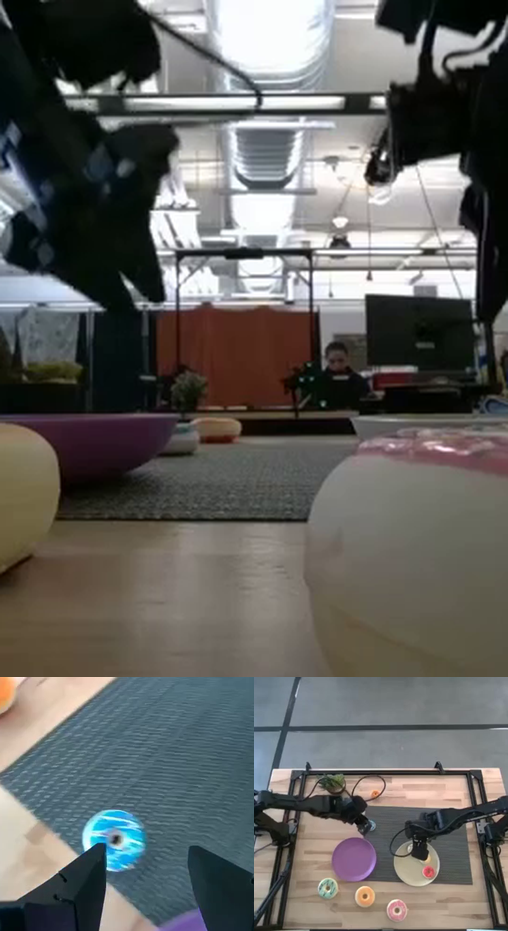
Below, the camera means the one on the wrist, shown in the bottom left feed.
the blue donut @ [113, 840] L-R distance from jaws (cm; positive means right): -2
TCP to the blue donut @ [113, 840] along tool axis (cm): 8
